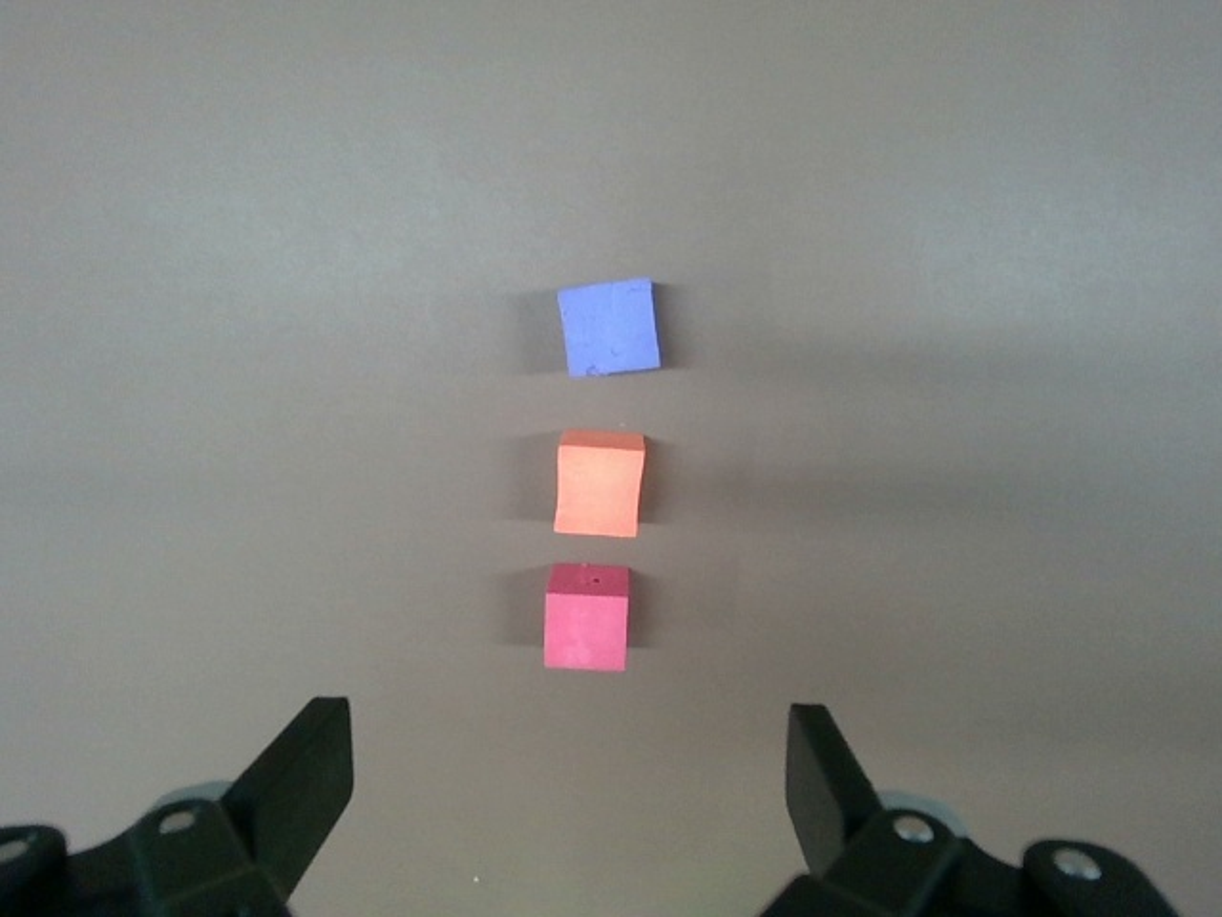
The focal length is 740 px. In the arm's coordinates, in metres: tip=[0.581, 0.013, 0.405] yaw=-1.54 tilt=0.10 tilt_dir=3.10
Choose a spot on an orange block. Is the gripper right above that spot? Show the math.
Orange block: pixel (600, 467)
Where the gripper would land: (605, 462)
Offset right in the image ≈ -0.004 m
Offset up in the image ≈ -0.003 m
Image right, in the arm's axes = (cos(yaw), sin(yaw)) = (cos(-1.54), sin(-1.54)) = (0.031, -1.000)
Image up, in the arm's axes = (-sin(yaw), cos(yaw)) = (1.000, 0.031)
Move = offset right · image right + offset up · image up = -0.004 · (0.031, -1.000) + (-0.003) · (1.000, 0.031) = (-0.003, 0.004) m
Target = tip + move = (0.581, 0.013) + (-0.003, 0.004) = (0.578, 0.017) m
Distance to move = √((-0.003)² + 0.004²) = 0.005 m
Lined up (within 0.02 m)? 0.005 < 0.02, so yes
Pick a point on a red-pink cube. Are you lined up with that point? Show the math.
Red-pink cube: pixel (587, 593)
Where the gripper would land: (605, 462)
Offset right in the image ≈ -0.016 m
Offset up in the image ≈ -0.099 m
Image right, in the arm's axes = (cos(yaw), sin(yaw)) = (cos(-1.54), sin(-1.54)) = (0.031, -1.000)
Image up, in the arm's axes = (-sin(yaw), cos(yaw)) = (1.000, 0.031)
Move = offset right · image right + offset up · image up = -0.016 · (0.031, -1.000) + (-0.099) · (1.000, 0.031) = (-0.099, 0.013) m
Target = tip + move = (0.581, 0.013) + (-0.099, 0.013) = (0.482, 0.026) m
Distance to move = √((-0.099)² + 0.013²) = 0.100 m
Lined up (within 0.02 m)? 0.100 ≥ 0.02, so no
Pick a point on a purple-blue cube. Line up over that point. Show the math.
Purple-blue cube: pixel (604, 316)
Where the gripper would land: (605, 462)
Offset right in the image ≈ 0.001 m
Offset up in the image ≈ 0.099 m
Image right, in the arm's axes = (cos(yaw), sin(yaw)) = (cos(-1.54), sin(-1.54)) = (0.031, -1.000)
Image up, in the arm's axes = (-sin(yaw), cos(yaw)) = (1.000, 0.031)
Move = offset right · image right + offset up · image up = 0.001 · (0.031, -1.000) + 0.099 · (1.000, 0.031) = (0.099, 0.002) m
Target = tip + move = (0.581, 0.013) + (0.099, 0.002) = (0.680, 0.015) m
Distance to move = √(0.099² + 0.002²) = 0.099 m
Lined up before the move (within 0.02 m)? 0.099 ≥ 0.02, so no
